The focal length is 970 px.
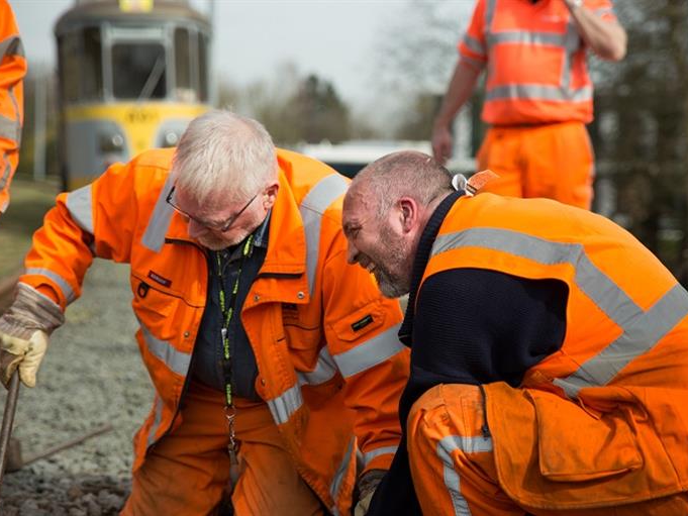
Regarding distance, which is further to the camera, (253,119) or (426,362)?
(253,119)

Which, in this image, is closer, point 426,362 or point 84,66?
point 426,362

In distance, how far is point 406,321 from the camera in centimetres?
253

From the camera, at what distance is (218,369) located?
318cm

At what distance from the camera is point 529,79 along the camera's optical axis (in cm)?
477

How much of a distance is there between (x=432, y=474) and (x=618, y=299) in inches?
23.8

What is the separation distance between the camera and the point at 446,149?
5219mm

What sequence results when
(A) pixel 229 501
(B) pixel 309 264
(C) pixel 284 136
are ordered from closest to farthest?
(B) pixel 309 264
(A) pixel 229 501
(C) pixel 284 136

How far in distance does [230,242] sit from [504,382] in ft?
3.52

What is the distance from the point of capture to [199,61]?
592 inches

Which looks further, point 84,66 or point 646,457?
point 84,66

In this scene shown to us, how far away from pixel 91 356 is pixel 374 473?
14.7ft

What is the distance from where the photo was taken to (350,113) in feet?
182

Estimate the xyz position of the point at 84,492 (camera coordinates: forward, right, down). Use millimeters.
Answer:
(4035, -1080, 975)

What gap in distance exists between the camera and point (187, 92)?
14.8 meters

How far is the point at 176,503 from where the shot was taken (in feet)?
11.2

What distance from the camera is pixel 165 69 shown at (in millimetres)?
14633

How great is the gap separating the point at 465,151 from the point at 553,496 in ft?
63.7

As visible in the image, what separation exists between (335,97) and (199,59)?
155 ft

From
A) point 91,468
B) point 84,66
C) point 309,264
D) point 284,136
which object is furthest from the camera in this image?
point 284,136

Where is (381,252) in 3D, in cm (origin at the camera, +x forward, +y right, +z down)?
(253, 10, -1)

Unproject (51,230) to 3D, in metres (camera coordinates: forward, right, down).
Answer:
(3.32, -1.00, -0.09)

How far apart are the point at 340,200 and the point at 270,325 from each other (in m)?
0.46
